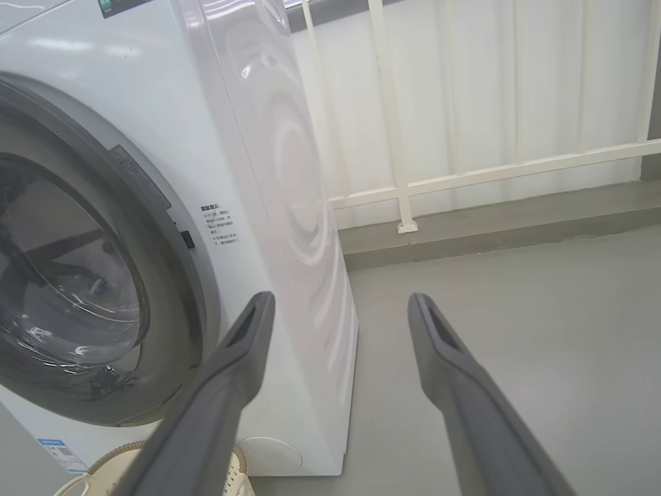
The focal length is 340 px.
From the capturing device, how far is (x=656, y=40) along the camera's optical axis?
0.983m

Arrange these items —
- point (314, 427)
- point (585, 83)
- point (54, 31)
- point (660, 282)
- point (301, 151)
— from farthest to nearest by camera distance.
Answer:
point (585, 83), point (660, 282), point (301, 151), point (314, 427), point (54, 31)

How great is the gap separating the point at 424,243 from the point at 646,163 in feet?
2.761

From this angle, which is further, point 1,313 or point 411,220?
point 411,220

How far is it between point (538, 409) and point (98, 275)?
77.6cm

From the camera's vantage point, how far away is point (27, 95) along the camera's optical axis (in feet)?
1.022

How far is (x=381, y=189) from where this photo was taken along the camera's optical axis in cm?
133.5

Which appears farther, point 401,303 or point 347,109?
point 347,109

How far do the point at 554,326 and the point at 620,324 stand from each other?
0.132 m

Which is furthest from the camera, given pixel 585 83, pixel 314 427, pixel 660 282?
pixel 585 83

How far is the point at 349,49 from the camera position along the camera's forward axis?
47.80 inches

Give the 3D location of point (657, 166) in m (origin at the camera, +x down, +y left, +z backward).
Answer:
(-0.291, -1.157, -1.169)

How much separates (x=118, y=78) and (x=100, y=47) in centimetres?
2.8

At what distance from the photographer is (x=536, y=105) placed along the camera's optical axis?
1.186m

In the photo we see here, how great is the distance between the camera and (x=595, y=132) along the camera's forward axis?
1.179m

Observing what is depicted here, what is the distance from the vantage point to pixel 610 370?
0.627 meters

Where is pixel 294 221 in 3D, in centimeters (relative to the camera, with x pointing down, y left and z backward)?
(-4.0, 5.7, -52.1)

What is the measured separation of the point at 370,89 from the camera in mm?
1248

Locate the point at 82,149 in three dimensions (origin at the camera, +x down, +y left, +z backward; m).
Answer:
(-0.092, 0.230, -0.315)

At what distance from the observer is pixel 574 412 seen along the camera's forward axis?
1.855 feet

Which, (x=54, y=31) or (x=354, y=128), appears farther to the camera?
(x=354, y=128)

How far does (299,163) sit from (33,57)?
1.205 ft

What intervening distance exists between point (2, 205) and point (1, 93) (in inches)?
8.68
